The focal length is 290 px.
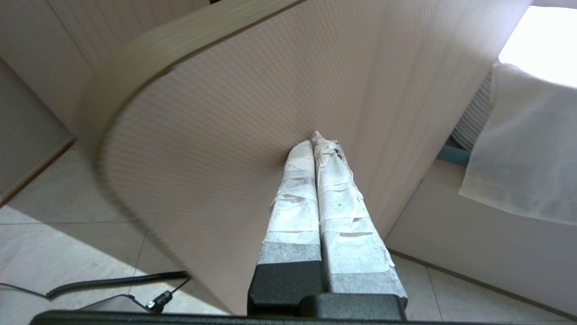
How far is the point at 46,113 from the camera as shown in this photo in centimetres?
112.3

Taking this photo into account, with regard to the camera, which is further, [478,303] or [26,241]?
[26,241]

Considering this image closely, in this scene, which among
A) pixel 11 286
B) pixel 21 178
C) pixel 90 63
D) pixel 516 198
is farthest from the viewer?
pixel 21 178

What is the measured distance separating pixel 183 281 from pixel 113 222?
35.8cm

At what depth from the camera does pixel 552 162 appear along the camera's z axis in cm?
49.6

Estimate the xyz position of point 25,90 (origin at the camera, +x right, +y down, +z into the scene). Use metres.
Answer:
(-0.962, -0.266, 1.037)

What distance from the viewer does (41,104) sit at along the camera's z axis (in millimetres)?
1098

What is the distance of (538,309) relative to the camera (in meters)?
0.798

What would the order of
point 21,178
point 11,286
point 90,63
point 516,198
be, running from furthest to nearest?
point 21,178 → point 11,286 → point 90,63 → point 516,198

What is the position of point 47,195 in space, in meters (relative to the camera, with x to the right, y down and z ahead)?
(-0.929, 0.122, 1.095)

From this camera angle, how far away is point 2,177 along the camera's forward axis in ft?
3.437

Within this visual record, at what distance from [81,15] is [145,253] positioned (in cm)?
69.9

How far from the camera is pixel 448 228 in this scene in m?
0.683

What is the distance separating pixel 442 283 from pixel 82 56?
115.4 centimetres

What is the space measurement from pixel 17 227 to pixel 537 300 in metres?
1.664

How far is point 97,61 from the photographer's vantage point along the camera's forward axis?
691 mm

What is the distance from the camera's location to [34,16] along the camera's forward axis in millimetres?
647

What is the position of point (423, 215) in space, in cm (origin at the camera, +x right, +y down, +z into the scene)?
(31.6, 12.4, 68.4)

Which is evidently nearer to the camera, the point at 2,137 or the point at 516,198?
the point at 516,198

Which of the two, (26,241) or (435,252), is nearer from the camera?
(435,252)

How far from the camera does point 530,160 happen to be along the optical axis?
1.675 ft

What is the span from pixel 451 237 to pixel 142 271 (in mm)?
900

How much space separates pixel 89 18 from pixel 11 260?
2.861 feet
